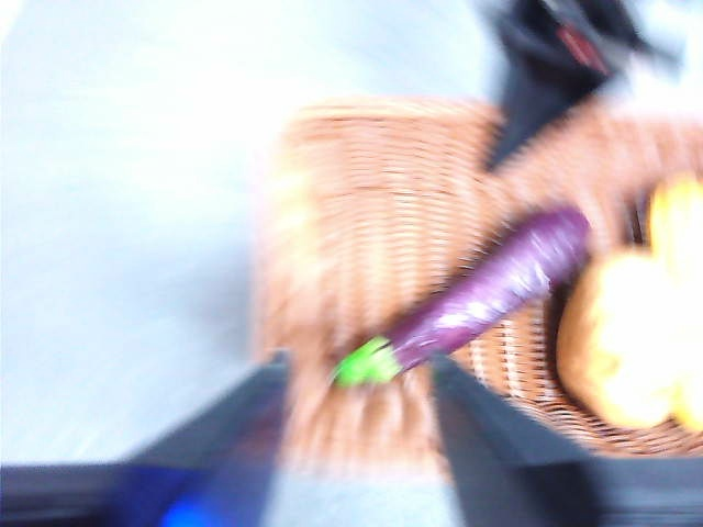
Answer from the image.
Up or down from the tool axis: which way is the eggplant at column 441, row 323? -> down
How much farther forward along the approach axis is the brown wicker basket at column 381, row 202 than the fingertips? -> approx. 184 mm
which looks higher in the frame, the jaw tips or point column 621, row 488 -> the jaw tips
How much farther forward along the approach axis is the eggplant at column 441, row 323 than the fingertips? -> approx. 122 mm
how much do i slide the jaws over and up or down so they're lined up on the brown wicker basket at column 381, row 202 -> right by 13 mm, up by 0 mm
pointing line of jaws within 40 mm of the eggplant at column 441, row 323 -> no
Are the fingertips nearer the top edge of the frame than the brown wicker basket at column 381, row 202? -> no
